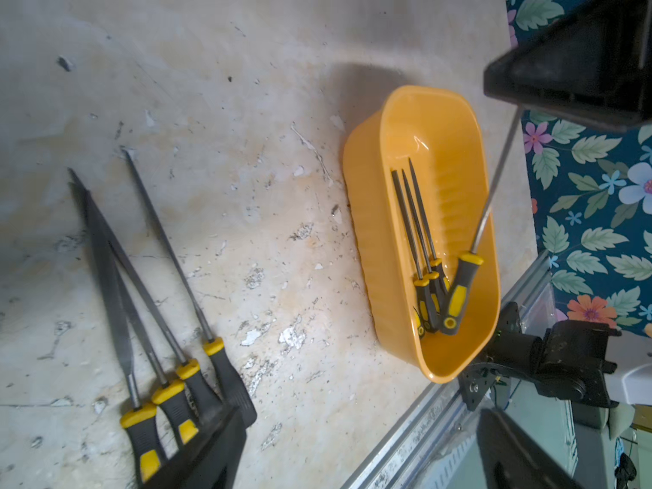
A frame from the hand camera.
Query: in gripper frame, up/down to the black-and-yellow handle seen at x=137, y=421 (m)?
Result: 0.060 down
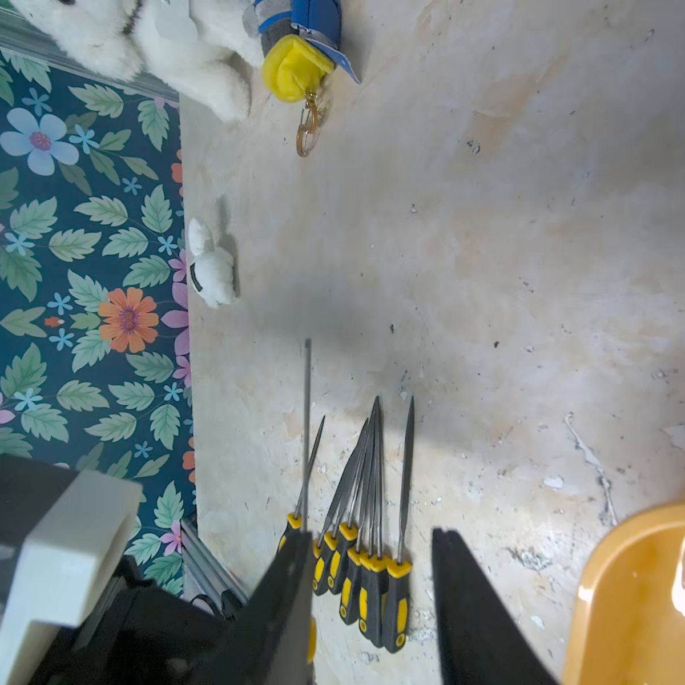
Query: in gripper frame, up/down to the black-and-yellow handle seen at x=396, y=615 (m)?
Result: 0.201 down
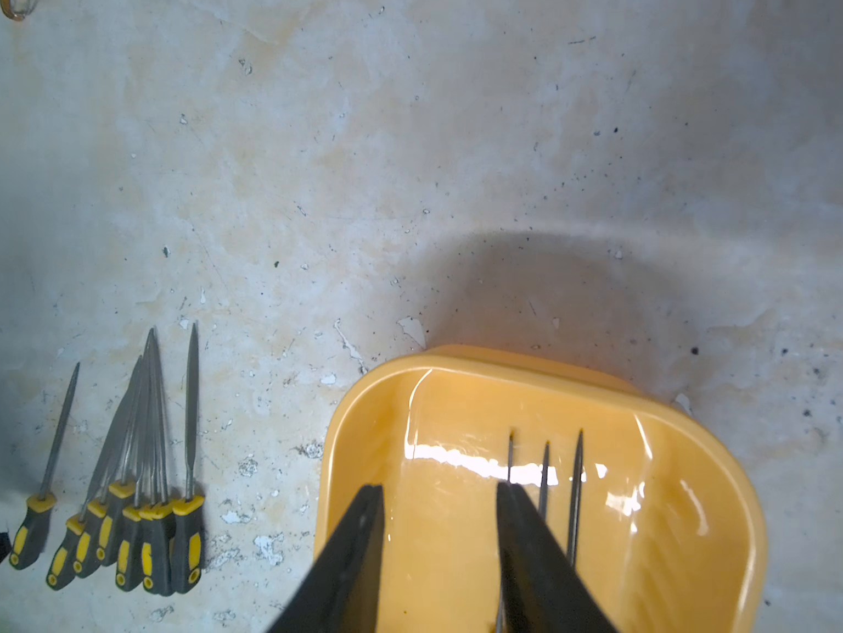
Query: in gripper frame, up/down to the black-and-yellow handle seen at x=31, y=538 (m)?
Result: 0.206 down
